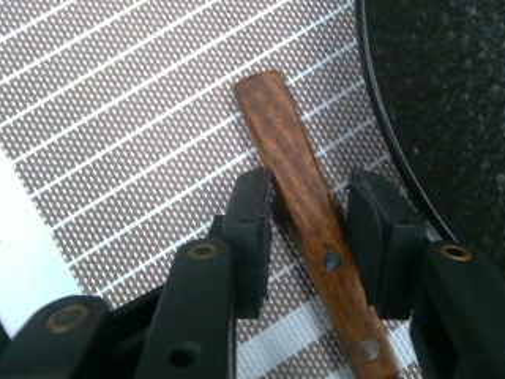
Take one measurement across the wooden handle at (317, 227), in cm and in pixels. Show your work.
True size ≈ 1.3 cm
Opposite edges: (296, 236), (341, 218)
Apparent size = √((341 - 296)² + (236 - 218)²) = 48 px
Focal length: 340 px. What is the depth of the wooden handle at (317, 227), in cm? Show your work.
Depth = focal length · true size / apparent size = 340 · 1.3 / 48 = 9.2 cm
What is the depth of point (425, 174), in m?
0.091
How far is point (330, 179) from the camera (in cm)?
11.4
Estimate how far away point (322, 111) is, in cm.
11.5
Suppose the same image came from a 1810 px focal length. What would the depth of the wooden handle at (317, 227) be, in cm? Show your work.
Depth = focal length · true size / apparent size = 1810 · 1.3 / 48 = 49.0 cm
